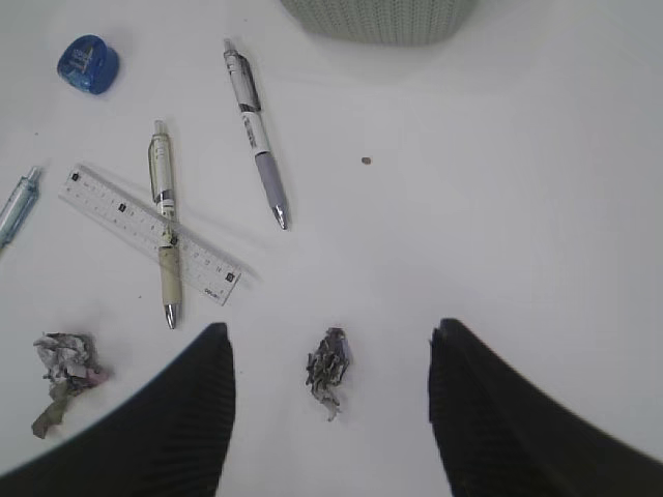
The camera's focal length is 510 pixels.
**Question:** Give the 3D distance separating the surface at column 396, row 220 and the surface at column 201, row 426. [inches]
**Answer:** 10.1 in

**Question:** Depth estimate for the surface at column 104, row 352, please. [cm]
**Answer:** 35.2 cm

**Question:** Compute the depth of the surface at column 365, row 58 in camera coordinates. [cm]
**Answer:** 36.2 cm

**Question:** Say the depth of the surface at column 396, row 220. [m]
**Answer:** 0.337 m

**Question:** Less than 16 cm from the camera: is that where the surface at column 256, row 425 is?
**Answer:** No

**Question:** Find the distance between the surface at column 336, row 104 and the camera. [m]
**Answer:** 0.359 m

